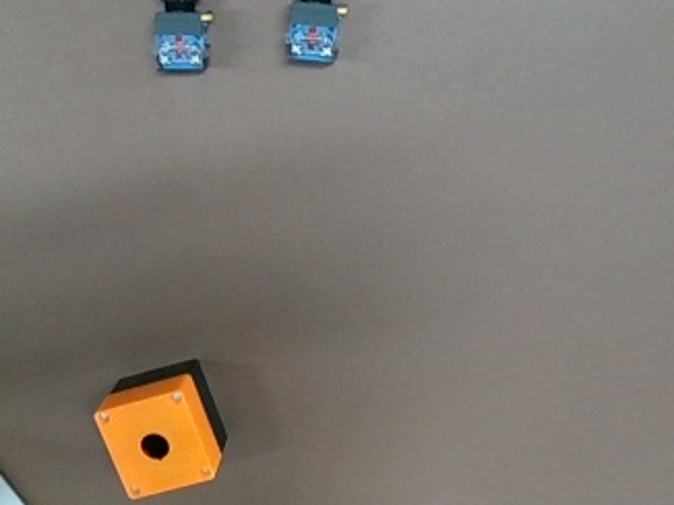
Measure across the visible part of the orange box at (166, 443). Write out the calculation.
Actual size ~ 9.4 cm
Edges: (143, 374), (180, 486)
Size in pixels = sqrt((180 - 143)**2 + (486 - 374)**2) = 118 px
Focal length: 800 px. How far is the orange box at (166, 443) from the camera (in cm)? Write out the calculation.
Depth = focal length * actual size / size in pixels = 800 * 9.4 / 118 = 63.7 cm
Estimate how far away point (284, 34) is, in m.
0.577
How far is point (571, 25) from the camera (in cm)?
57.0
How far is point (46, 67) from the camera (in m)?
0.589
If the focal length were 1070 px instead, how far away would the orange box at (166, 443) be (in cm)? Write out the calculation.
Depth = focal length * actual size / size in pixels = 1070 * 9.4 / 118 = 85.2 cm
